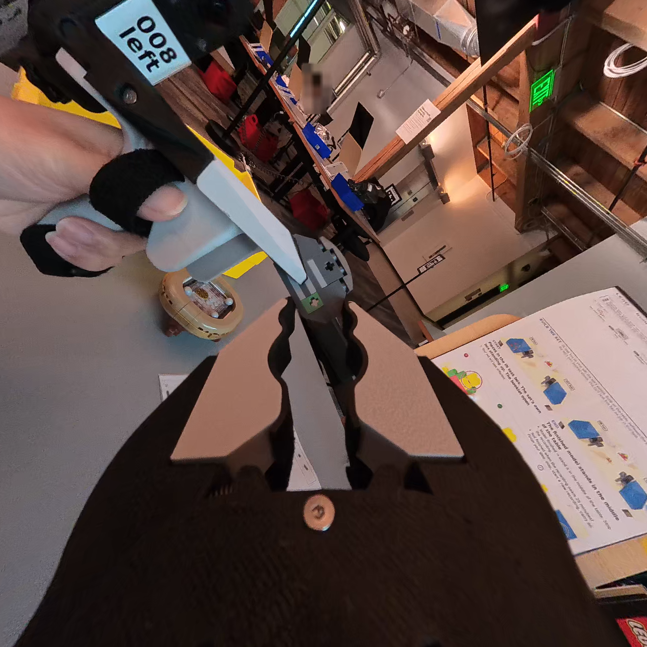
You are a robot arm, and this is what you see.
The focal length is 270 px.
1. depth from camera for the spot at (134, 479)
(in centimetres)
The spot at (134, 479) sits about 5.9cm away.
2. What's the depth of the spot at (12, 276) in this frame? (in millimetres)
Approximately 235mm.
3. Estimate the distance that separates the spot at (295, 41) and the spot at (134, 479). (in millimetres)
3397mm
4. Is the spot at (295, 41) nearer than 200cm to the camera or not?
no
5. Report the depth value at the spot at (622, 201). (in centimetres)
That's 387.7cm.
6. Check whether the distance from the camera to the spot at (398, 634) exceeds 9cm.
no
